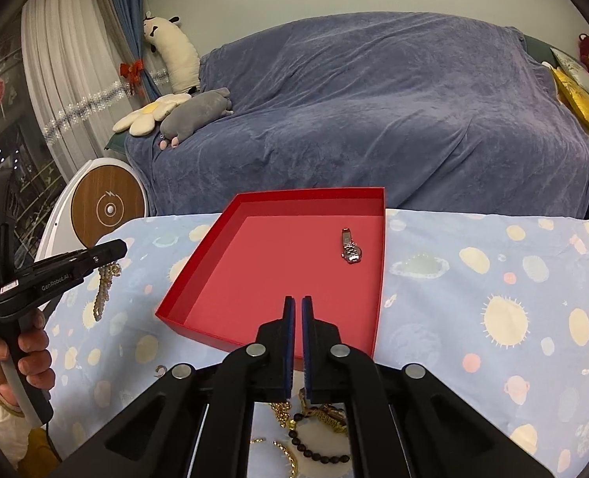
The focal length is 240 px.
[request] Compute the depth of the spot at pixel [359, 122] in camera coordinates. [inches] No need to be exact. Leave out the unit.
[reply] 28
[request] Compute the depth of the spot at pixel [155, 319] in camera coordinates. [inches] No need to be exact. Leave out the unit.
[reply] 12
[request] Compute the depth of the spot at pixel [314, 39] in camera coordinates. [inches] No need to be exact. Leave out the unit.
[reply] 36
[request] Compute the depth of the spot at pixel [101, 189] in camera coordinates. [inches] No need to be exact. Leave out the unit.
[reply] 34
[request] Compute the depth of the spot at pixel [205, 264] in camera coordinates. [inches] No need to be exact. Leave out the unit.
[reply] 13
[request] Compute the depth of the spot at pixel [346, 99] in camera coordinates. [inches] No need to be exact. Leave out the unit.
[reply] 35
